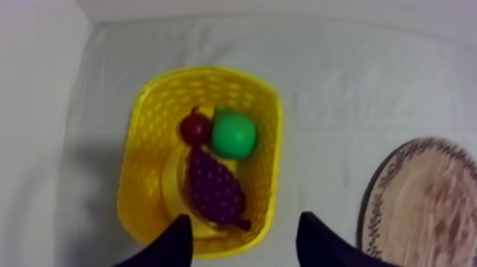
Query: Give the pear's coordinates in the camera frame, in cm, with axes x right, y down, z forward.
Result: (-0.5, 0.1, 38.0)
Query: Using a camera-centered coordinate system with x right, y down, z forward, where is the banana, in cm?
Result: (-9.5, 6.8, 39.9)
